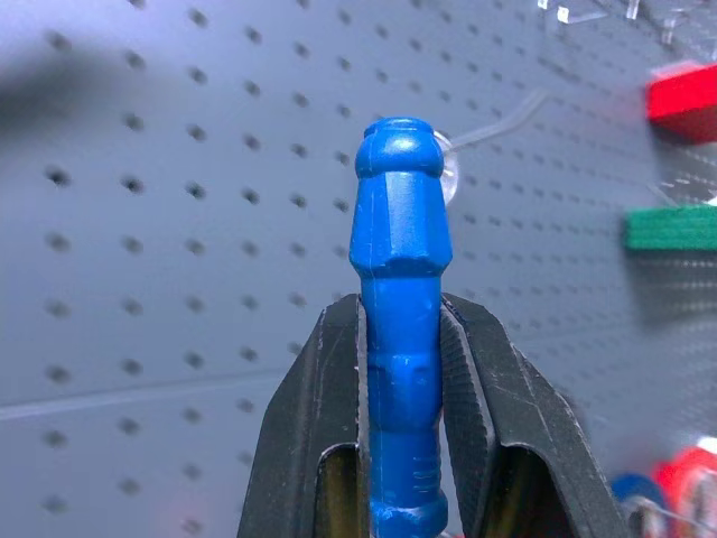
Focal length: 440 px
please estimate depth for the surface at column 578, row 228
Use centimetres.
34.1 cm
please estimate depth for the surface at column 266, row 184
Use centimetres.
20.2 cm
Taking depth into account, what's the distance between the surface at column 266, row 184 and the surface at column 164, row 395? Use centimetres.
10.2 cm
Find the distance between the surface at column 164, row 395 and the camera. Use centimetres.
18.6 cm
Tell me how far into the scene the surface at column 389, row 167 sits, measured from the camera. Use centimetres.
9.4 cm
Depth-wise, the surface at column 24, row 457 or the surface at column 668, row 50: which comes first?
The surface at column 24, row 457
How much distance separates the camera from the surface at column 422, row 209? Use centimetres.
9.3 cm
